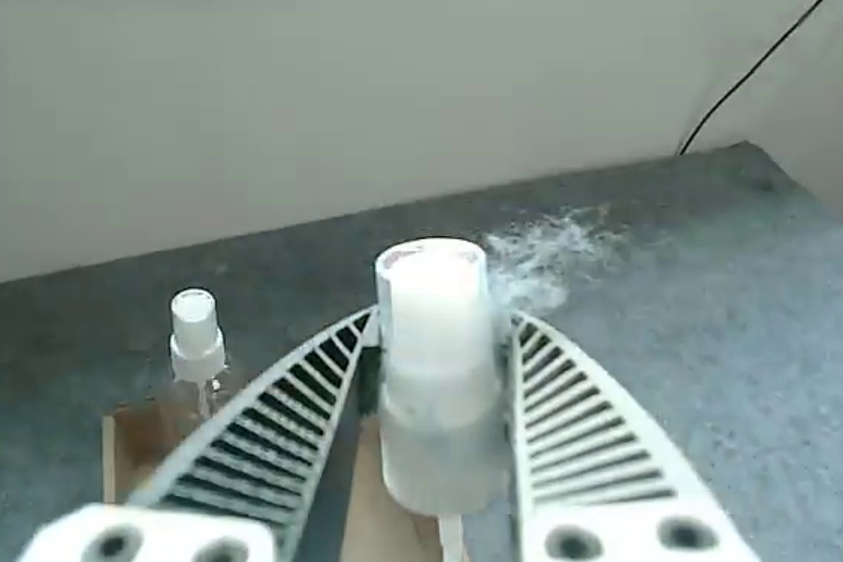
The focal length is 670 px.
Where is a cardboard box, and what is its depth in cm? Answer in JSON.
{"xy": [390, 544], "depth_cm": 35.8}
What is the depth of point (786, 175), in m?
0.73
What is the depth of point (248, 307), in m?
0.49
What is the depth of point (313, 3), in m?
0.45
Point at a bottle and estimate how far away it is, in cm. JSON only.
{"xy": [204, 384], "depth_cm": 30.8}
